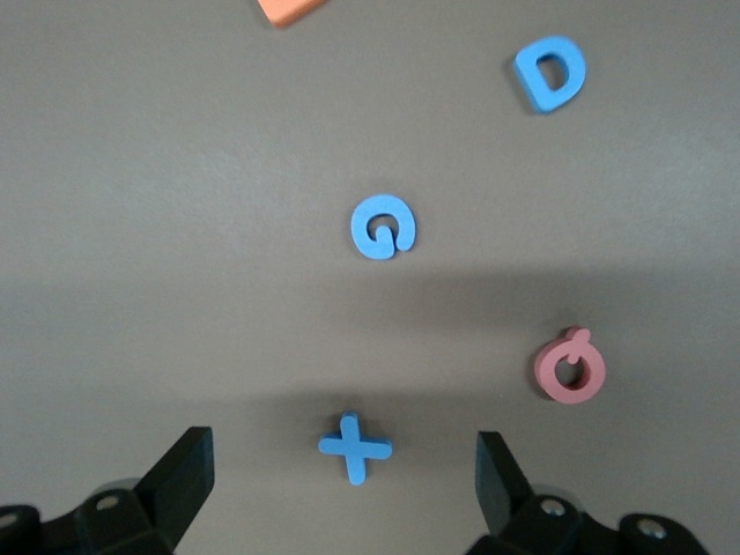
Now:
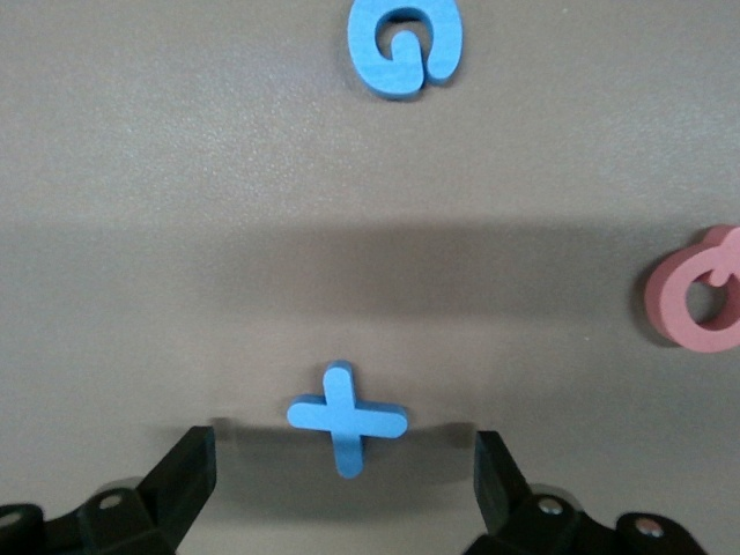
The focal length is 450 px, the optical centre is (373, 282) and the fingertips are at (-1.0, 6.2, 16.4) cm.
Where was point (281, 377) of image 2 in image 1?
[314, 421]
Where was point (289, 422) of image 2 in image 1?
[319, 450]
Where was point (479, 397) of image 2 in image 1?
[437, 433]
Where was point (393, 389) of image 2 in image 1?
[383, 428]
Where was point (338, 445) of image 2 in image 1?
[349, 464]
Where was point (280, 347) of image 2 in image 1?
[313, 403]
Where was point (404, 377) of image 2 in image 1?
[390, 421]
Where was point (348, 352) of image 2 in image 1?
[355, 405]
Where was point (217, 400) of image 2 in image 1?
[271, 434]
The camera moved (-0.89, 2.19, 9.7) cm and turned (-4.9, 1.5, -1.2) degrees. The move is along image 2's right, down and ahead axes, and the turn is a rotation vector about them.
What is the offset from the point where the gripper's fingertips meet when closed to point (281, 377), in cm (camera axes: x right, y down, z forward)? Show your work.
Same point in image 1: (314, 421)
Lens distortion: small
Without the rotation = (314, 421) rotated by (4.9, -1.5, 1.2) degrees = (301, 379)
Shift in x = 301 − 281 = 20 px
Pixels from centre = 301 − 373 = -72 px
Depth = (focal length × move right − pixels from centre × move ahead) / shift = (450 × (-0.89) − (-72) × 9.7) / 20 = (-400.5 − (-698.4)) / 20 = 297.9 / 20 = 14.9 cm
Right of the camera = (x − centre x) × depth / focal length = (281 − 373) × 14.9 / 450 = -3.0 cm
Down from the camera = (y − centre y) × depth / focal length = (377 − 282) × 14.9 / 450 = 3.1 cm
From the fingertips = (right, down, depth) − fingertips = (-3.0, 3.1, 14.9) − (-1.0, 6.2, 16.4) = (-2.0, -3.1, -1.5) cm
Is that point where the fingertips would close? no
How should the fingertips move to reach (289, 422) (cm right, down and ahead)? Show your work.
Same point in image 1: (319, 450)
Lens distortion: small
Without the rotation = (319, 450) rotated by (4.9, -1.5, 1.2) degrees = (306, 407)
Shift in x = 306 − 289 = 17 px
Pixels from centre = 306 − 373 = -67 px
Depth = (focal length × move right − pixels from centre × move ahead) / shift = (450 × (-0.89) − (-67) × 9.7) / 17 = (-400.5 − (-649.9)) / 17 = 249.4 / 17 = 14.7 cm
Right of the camera = (x − centre x) × depth / focal length = (289 − 373) × 14.7 / 450 = -2.7 cm
Down from the camera = (y − centre y) × depth / focal length = (422 − 282) × 14.7 / 450 = 4.6 cm
From the fingertips = (right, down, depth) − fingertips = (-2.7, 4.6, 14.7) − (-1.0, 6.2, 16.4) = (-1.7, -1.6, -1.7) cm
Is that point where the fingertips would close? maybe
